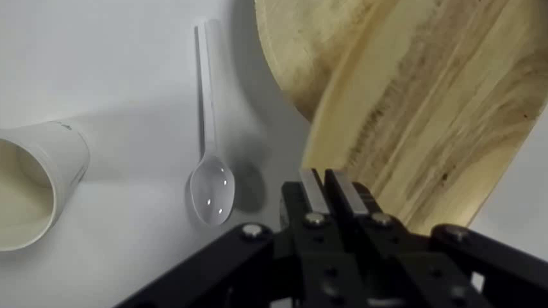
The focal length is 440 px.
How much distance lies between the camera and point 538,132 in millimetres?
384

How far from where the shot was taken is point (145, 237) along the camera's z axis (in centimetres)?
38.3

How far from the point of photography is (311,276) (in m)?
0.096

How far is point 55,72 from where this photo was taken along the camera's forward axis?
33.9cm

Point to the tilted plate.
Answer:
(438, 85)

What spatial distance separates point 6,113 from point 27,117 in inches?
0.70

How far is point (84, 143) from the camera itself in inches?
13.69

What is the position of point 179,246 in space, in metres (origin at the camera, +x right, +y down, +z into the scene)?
(-0.084, 0.082, 0.387)

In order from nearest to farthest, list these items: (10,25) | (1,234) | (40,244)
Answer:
(1,234), (10,25), (40,244)

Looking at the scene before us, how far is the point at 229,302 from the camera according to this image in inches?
4.14

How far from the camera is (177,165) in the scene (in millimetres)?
367

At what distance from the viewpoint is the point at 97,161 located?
1.186ft

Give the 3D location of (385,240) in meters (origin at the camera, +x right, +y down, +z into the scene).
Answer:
(0.029, 0.023, 0.121)

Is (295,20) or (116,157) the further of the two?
(116,157)

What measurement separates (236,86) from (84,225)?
18.2cm

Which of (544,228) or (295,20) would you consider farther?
(544,228)

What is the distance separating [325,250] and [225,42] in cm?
26.4

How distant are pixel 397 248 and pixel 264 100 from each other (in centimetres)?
25.4
